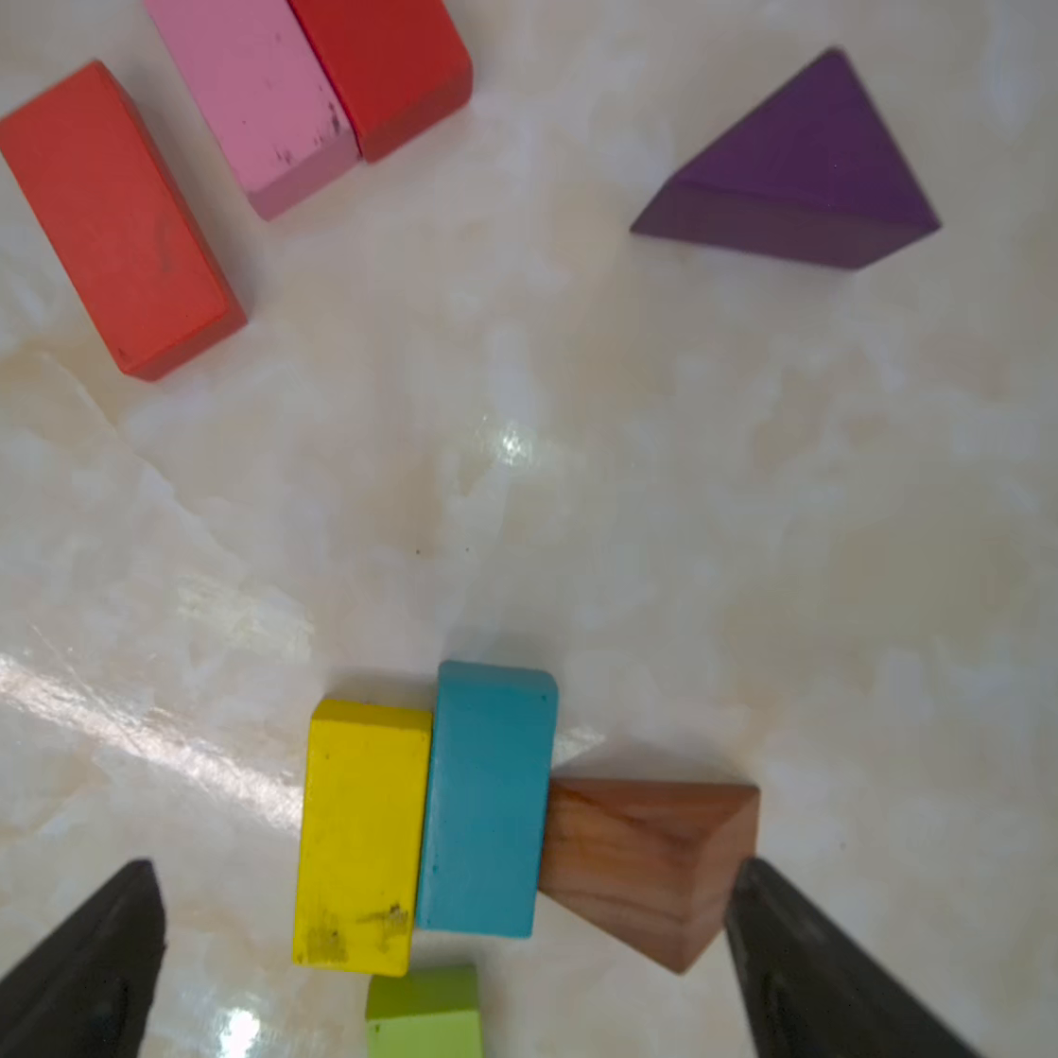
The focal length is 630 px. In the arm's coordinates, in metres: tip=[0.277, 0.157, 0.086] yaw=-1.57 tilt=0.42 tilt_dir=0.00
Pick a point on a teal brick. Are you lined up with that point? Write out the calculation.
Teal brick: pixel (486, 796)
Spot straight below the gripper: (448, 750)
Error right in the image: about 0.010 m
Error up in the image: about -0.012 m
Image right, in the arm's axes = (cos(yaw), sin(yaw)) = (cos(-1.57), sin(-1.57)) = (0.001, -1.000)
Image up, in the arm's axes = (-sin(yaw), cos(yaw)) = (1.000, 0.001)
Move = error right * image right + error up * image up = 0.010 * (0.001, -1.000) + (-0.012) * (1.000, 0.001) = (-0.012, -0.010) m
Target = tip + move = (0.277, 0.157) + (-0.012, -0.010) = (0.265, 0.147) m
Length of the move = sqrt((-0.012)^2 + (-0.010)^2) = 0.016 m
Lined up (within 0.02 m)? 0.016 < 0.02, so yes
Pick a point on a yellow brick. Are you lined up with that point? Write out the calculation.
Yellow brick: pixel (363, 837)
Spot straight below the gripper: (448, 750)
Error right in the image: about -0.021 m
Error up in the image: about -0.022 m
Image right, in the arm's axes = (cos(yaw), sin(yaw)) = (cos(-1.57), sin(-1.57)) = (0.001, -1.000)
Image up, in the arm's axes = (-sin(yaw), cos(yaw)) = (1.000, 0.001)
Move = error right * image right + error up * image up = -0.021 * (0.001, -1.000) + (-0.022) * (1.000, 0.001) = (-0.022, 0.021) m
Target = tip + move = (0.277, 0.157) + (-0.022, 0.021) = (0.255, 0.178) m
Length of the move = sqrt((-0.022)^2 + 0.021^2) = 0.030 m
Lined up (within 0.02 m)? 0.030 >= 0.02, so no
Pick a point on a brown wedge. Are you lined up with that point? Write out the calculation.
Brown wedge: pixel (650, 863)
Spot straight below the gripper: (448, 750)
Error right in the image: about 0.051 m
Error up in the image: about -0.027 m
Image right, in the arm's axes = (cos(yaw), sin(yaw)) = (cos(-1.57), sin(-1.57)) = (0.001, -1.000)
Image up, in the arm's axes = (-sin(yaw), cos(yaw)) = (1.000, 0.001)
Move = error right * image right + error up * image up = 0.051 * (0.001, -1.000) + (-0.027) * (1.000, 0.001) = (-0.027, -0.051) m
Target = tip + move = (0.277, 0.157) + (-0.027, -0.051) = (0.250, 0.106) m
Length of the move = sqrt((-0.027)^2 + (-0.051)^2) = 0.058 m
Lined up (within 0.02 m)? 0.058 >= 0.02, so no
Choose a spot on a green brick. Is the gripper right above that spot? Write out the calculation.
Green brick: pixel (426, 1052)
Spot straight below the gripper: (448, 750)
Error right in the image: about -0.004 m
Error up in the image: about -0.077 m
Image right, in the arm's axes = (cos(yaw), sin(yaw)) = (cos(-1.57), sin(-1.57)) = (0.001, -1.000)
Image up, in the arm's axes = (-sin(yaw), cos(yaw)) = (1.000, 0.001)
Move = error right * image right + error up * image up = -0.004 * (0.001, -1.000) + (-0.077) * (1.000, 0.001) = (-0.077, 0.004) m
Target = tip + move = (0.277, 0.157) + (-0.077, 0.004) = (0.200, 0.161) m
Length of the move = sqrt((-0.077)^2 + 0.004^2) = 0.077 m
Lined up (within 0.02 m)? 0.077 >= 0.02, so no
